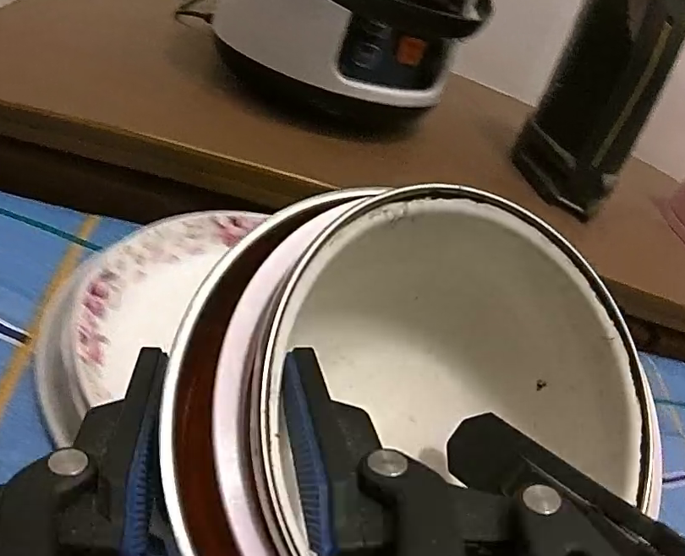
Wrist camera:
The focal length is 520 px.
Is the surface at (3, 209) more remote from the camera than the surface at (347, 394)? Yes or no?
yes

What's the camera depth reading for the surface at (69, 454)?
around 74mm

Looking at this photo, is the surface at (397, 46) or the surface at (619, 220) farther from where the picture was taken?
the surface at (619, 220)

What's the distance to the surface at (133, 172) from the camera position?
around 321mm

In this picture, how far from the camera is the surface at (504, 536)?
around 75mm

